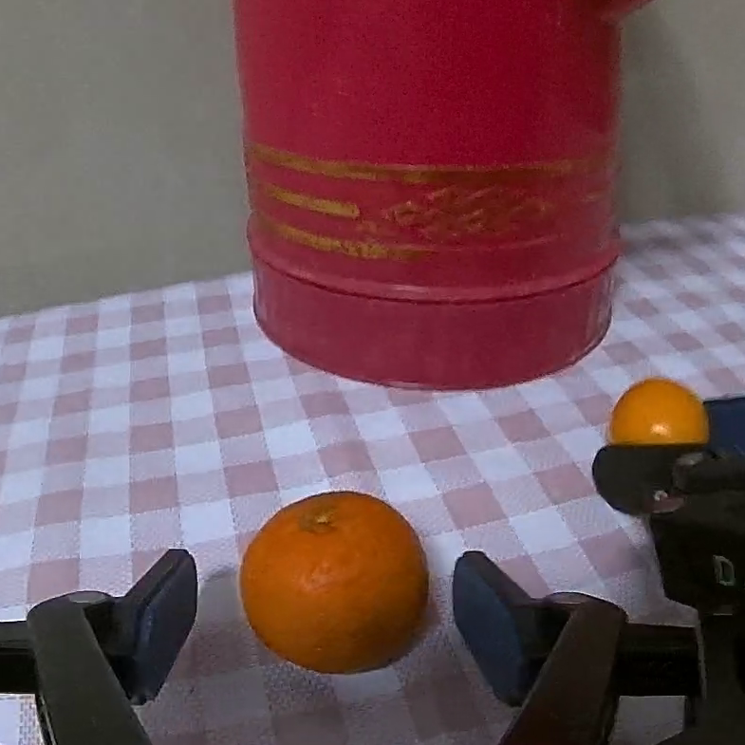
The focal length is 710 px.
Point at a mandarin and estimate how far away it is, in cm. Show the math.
Position in the image: (332, 579)
Opposite edges: (240, 595), (429, 571)
Span in pixels = sqrt((429 - 240)**2 + (595 - 571)**2) = 191 px
Actual span ~ 4.1 cm
Distance = focal length * actual span / span in pixels = 710 * 4.1 / 191 = 15.2 cm
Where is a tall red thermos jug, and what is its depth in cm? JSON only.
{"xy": [424, 61], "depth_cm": 19.2}
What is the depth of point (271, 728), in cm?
14.4
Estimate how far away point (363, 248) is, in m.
0.230
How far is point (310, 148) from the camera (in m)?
0.223
